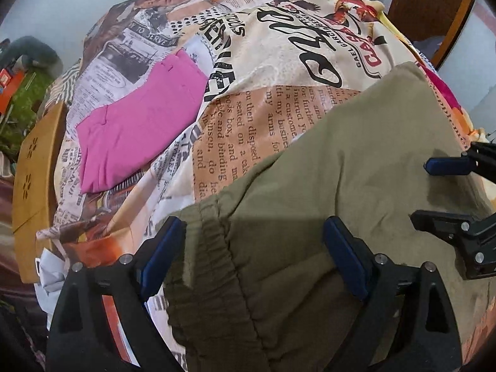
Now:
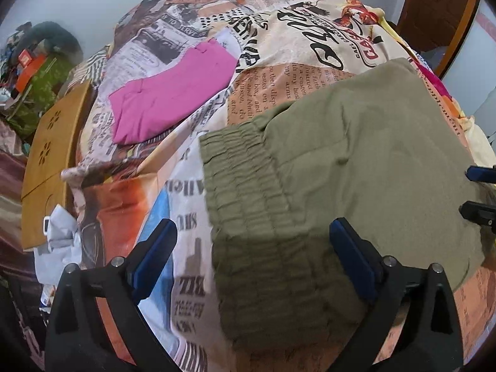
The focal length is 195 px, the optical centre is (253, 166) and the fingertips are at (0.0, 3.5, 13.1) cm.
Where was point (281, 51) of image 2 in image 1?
[260, 69]
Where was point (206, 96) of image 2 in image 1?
[172, 132]
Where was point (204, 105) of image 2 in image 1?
[169, 148]
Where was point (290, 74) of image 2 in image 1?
[273, 102]
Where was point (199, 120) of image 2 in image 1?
[164, 167]
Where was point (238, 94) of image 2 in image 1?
[205, 139]
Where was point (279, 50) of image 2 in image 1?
[258, 67]
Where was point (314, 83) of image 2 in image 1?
[304, 109]
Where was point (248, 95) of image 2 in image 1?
[220, 137]
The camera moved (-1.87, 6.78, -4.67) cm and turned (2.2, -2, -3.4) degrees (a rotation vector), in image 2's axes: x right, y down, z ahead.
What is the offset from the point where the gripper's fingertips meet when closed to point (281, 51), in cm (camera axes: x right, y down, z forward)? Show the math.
Match in image 1: (260, 69)
Lens distortion: too large to triangulate
Depth: about 24.4 cm
Right of the camera: about 4.0 cm
Down from the camera: about -16.6 cm
Offset = (right, down, depth) - fingertips = (4.0, -16.6, 24.4) - (0.0, 3.5, 13.1) = (4.0, -20.1, 11.3) cm
Between the fingers? no
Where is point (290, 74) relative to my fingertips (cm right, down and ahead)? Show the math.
Match in image 1: (273, 102)
Lens distortion: too large to triangulate
Depth: about 24.0 cm
Right of the camera: about 5.0 cm
Down from the camera: about -12.5 cm
Offset = (right, down, depth) - fingertips = (5.0, -12.5, 24.0) - (0.0, 3.5, 13.1) = (5.0, -16.0, 10.9) cm
Between the fingers? no
